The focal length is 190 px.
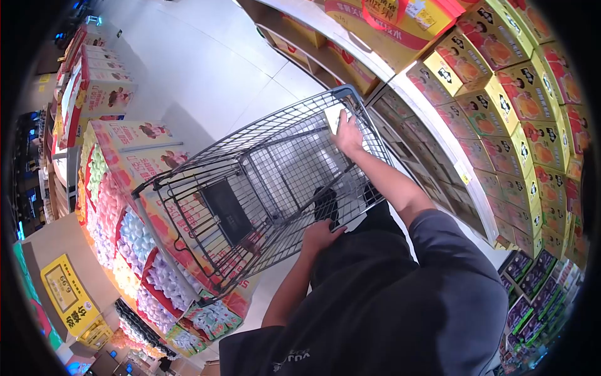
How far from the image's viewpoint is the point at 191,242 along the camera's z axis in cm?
86.7

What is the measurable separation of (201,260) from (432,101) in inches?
45.19

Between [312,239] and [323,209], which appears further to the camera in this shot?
[323,209]

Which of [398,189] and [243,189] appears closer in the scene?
[398,189]

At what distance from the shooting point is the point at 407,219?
0.342 meters

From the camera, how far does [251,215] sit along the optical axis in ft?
2.863

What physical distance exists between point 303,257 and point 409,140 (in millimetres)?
699

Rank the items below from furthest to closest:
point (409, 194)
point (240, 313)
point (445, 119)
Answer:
point (240, 313) → point (445, 119) → point (409, 194)

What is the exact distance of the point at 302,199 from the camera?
3.061ft

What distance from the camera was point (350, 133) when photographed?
1.766 feet

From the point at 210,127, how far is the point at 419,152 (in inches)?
56.62

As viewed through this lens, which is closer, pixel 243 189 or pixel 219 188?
pixel 219 188

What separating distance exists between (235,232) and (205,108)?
3.718ft

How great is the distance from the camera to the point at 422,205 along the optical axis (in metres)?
0.318

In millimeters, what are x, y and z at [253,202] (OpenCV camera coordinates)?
(-237, 53, 917)

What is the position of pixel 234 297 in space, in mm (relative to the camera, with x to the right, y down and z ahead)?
(-333, 515, 794)

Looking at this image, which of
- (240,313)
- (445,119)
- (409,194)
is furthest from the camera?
(240,313)

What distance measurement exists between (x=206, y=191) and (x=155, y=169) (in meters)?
0.639

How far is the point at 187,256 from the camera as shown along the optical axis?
2.510 ft

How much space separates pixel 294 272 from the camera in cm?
44.8

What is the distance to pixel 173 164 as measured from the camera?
1146mm

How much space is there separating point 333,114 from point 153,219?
3.124 feet

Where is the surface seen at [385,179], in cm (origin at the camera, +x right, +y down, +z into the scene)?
(18.3, -2.6, 39.5)
